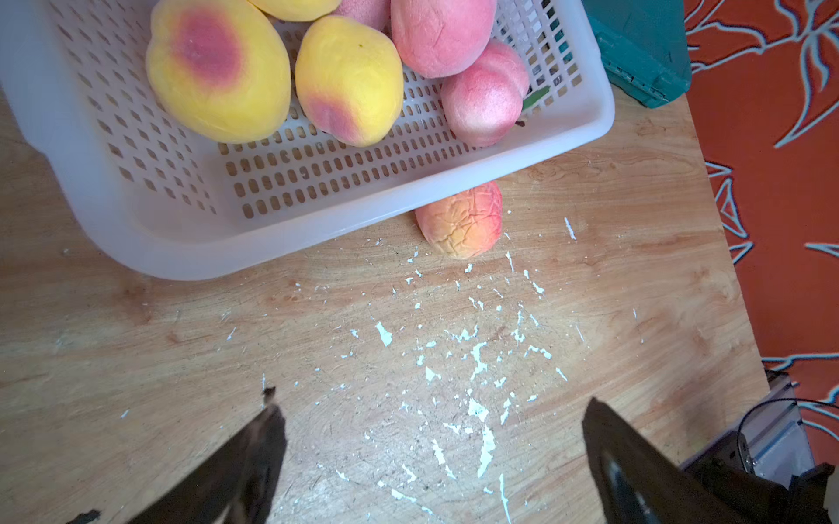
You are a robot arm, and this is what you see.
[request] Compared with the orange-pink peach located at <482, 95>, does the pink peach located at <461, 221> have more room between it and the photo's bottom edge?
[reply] No
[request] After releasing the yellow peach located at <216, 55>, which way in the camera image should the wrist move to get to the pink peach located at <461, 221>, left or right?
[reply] Right
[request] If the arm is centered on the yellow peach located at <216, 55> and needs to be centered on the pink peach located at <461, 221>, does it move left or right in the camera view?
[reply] Right
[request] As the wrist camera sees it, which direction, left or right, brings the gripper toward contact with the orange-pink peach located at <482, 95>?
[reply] Right
